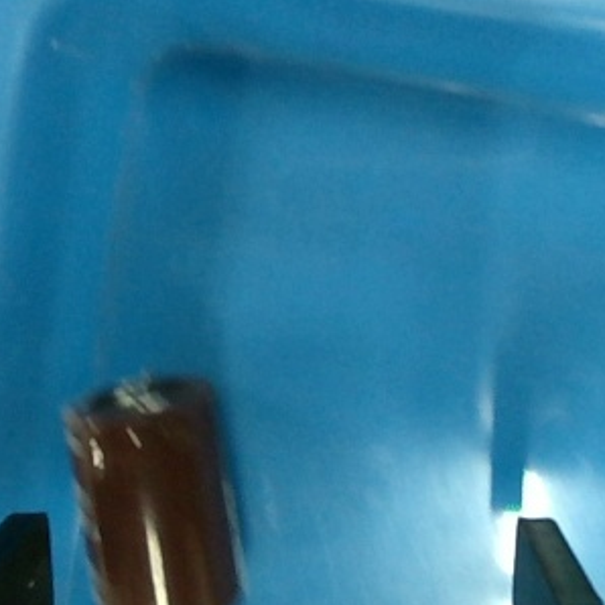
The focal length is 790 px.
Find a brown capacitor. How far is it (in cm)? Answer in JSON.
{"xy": [155, 512], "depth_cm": 15.3}
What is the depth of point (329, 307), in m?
0.17
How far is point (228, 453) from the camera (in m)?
0.17
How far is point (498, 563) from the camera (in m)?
0.17
